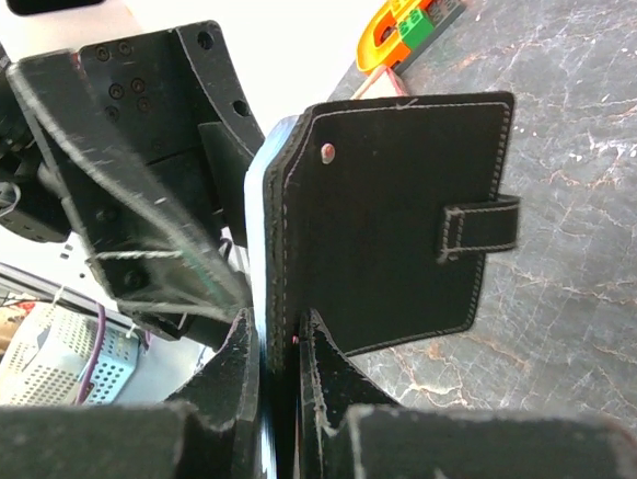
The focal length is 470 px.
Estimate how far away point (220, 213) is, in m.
0.22
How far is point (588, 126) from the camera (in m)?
0.30
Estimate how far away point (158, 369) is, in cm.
77.0
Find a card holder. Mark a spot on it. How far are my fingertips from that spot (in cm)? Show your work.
Where the fingertips would meet: pixel (282, 318), depth ≈ 15.0 cm
Card holder: pixel (391, 216), depth ≈ 14.2 cm
Ahead = object depth - fingertip depth = 14.2 - 15.0 = -0.8 cm
Right of the fingertips ≈ 3.3 cm
Down from the fingertips ≈ -3.1 cm
Straight-line distance = √(ahead² + right² + down²) = √((-0.8)² + 3.3² + (-3.1)²) = 4.6 cm
